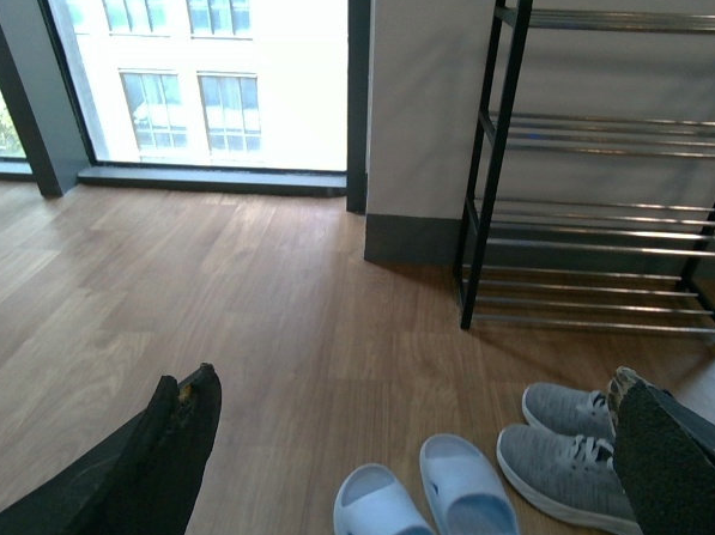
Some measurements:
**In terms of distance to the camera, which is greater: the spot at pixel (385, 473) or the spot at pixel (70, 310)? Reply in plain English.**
The spot at pixel (70, 310), I'd say.

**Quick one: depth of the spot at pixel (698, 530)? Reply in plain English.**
Depth: 0.073 m.

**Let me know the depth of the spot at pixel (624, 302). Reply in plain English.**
0.939 m or so.

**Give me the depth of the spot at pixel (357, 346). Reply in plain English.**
About 0.832 m.

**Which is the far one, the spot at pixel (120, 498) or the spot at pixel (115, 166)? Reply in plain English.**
The spot at pixel (115, 166) is the more distant one.

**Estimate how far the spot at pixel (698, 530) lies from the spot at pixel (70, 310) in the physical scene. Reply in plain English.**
1.057 m or so.

